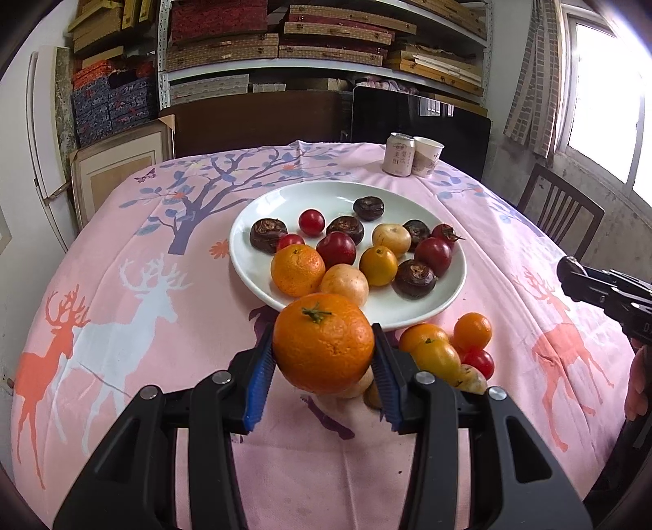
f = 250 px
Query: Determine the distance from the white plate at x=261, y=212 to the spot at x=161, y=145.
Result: 102.3 centimetres.
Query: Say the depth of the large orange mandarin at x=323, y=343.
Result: 9.1 centimetres.
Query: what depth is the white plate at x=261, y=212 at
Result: 29.6 centimetres.
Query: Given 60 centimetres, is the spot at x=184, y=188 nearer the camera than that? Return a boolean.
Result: True
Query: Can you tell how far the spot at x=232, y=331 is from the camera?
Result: 20.1 centimetres.
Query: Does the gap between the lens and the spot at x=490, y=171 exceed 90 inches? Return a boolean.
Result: False
